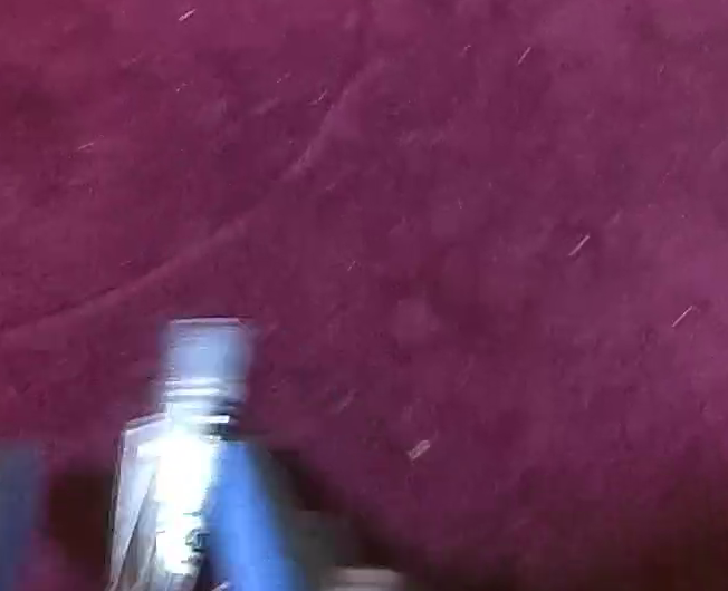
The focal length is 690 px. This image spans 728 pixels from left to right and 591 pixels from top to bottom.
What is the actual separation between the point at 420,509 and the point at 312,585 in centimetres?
4.7

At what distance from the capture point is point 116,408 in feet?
0.42

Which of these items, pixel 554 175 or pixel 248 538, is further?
pixel 554 175

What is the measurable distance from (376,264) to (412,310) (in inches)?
0.50

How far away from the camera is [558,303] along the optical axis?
14.7 centimetres

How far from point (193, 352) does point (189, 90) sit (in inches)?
2.81

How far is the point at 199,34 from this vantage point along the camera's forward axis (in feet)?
0.57

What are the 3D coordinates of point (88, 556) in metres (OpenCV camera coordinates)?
(-0.048, 0.049, 0.114)

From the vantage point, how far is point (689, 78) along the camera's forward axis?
182 mm

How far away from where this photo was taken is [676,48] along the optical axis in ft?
0.61

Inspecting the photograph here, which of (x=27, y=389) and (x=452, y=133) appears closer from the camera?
(x=27, y=389)

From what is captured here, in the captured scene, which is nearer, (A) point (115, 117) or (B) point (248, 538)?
(B) point (248, 538)

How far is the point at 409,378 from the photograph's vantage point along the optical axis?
5.37 inches

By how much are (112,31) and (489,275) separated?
121 millimetres

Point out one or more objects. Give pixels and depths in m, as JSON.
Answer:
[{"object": "purple cloth", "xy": [268, 104], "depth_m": 0.165}]

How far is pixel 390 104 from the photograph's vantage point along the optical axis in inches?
6.58

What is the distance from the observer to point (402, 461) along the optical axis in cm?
12.9

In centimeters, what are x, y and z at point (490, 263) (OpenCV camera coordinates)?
(2.8, -0.7, 15.0)
